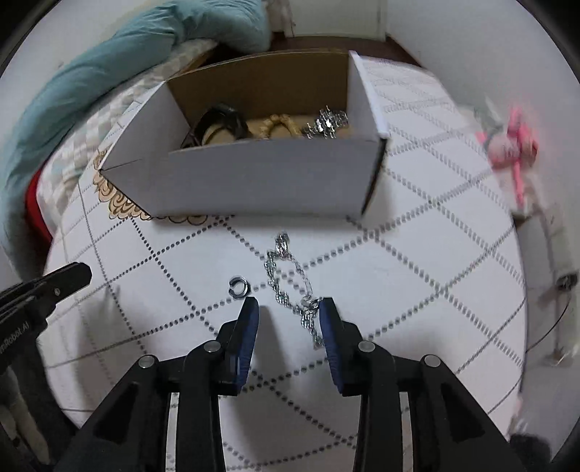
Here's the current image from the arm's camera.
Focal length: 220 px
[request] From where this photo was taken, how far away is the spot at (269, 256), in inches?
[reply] about 5.7 inches
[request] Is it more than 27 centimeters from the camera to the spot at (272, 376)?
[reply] no
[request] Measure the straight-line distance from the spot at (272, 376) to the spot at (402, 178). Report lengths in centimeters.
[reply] about 16.9 centimeters
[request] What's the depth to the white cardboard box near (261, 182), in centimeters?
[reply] about 11.9 centimeters
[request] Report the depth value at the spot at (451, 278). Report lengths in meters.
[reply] about 0.123 meters
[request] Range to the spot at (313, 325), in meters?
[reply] about 0.125 meters
